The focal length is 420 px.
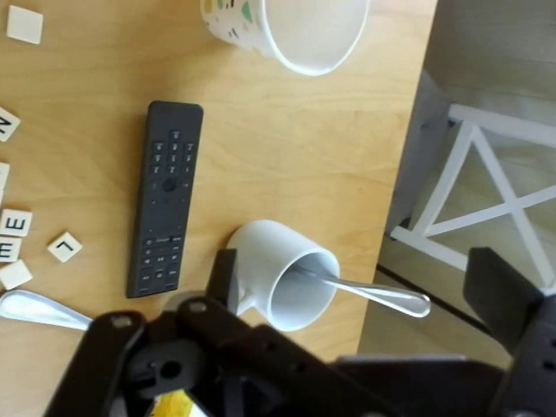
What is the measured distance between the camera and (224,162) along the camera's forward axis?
404 mm

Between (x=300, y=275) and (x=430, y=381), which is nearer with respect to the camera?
(x=430, y=381)

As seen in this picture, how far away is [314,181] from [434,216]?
2.354 feet

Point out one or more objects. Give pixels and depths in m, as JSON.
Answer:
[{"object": "remote", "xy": [166, 199], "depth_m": 0.357}, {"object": "table", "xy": [271, 151], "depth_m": 0.431}, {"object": "mug", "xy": [262, 252], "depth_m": 0.394}]

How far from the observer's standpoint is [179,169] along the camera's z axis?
0.352m

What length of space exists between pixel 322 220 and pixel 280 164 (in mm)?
106

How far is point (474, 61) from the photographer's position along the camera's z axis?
3.763ft

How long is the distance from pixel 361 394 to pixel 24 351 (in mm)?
376

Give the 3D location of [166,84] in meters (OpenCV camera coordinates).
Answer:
(-0.091, -0.101, 0.345)

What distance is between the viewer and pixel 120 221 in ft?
1.200

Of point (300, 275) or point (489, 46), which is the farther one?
point (489, 46)

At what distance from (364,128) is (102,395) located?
45.6 cm

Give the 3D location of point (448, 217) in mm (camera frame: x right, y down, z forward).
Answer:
(449, 24, 1122)

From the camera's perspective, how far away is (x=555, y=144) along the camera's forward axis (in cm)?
95.7

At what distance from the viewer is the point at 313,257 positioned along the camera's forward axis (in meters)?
0.405

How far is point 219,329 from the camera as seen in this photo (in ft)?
0.344

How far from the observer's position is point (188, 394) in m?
0.117
